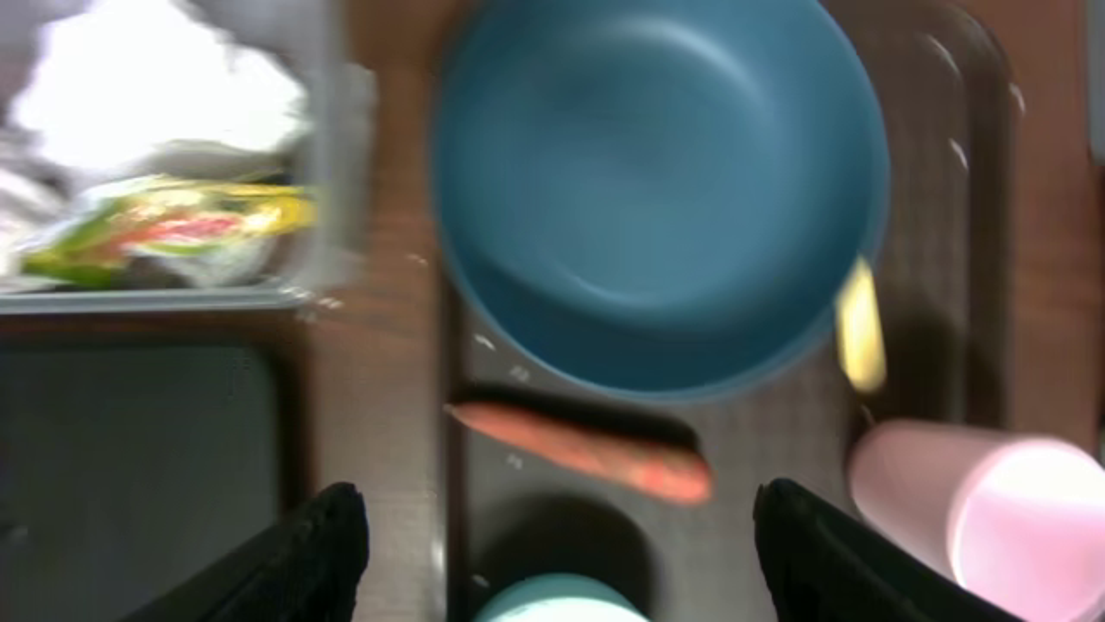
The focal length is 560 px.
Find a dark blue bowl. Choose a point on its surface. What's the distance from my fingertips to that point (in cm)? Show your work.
Where the fingertips would meet: pixel (550, 510), depth ≈ 9.5 cm
Dark blue bowl: pixel (662, 161), depth ≈ 28.8 cm
Forward = object depth - fingertip depth = 28.8 - 9.5 = 19.3 cm
Right of the fingertips ≈ 5.5 cm
Down from the fingertips ≈ -11.1 cm
Distance = √(forward² + right² + down²) = √(19.3² + 5.5² + (-11.1)²) = 22.9 cm
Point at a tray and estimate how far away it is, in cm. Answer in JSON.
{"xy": [536, 519], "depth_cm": 28.5}
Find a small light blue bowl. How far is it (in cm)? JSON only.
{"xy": [549, 596], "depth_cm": 24.6}
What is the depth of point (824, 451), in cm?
30.0
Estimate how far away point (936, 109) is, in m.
0.30
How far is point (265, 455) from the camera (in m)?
0.27
